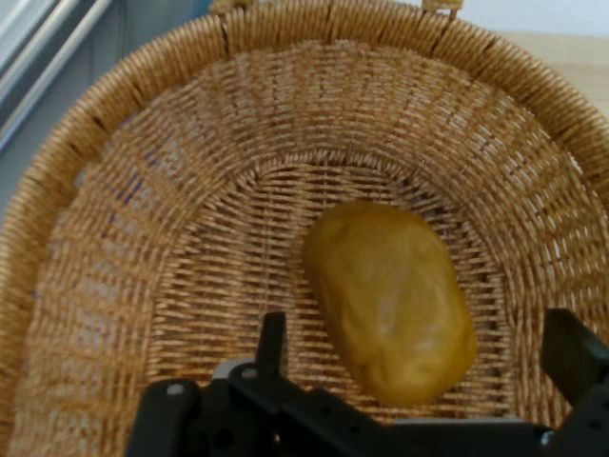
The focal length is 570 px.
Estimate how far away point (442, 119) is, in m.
0.29
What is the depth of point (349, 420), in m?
0.10
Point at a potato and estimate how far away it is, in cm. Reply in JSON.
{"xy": [390, 300], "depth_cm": 22.9}
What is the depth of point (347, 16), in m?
0.26
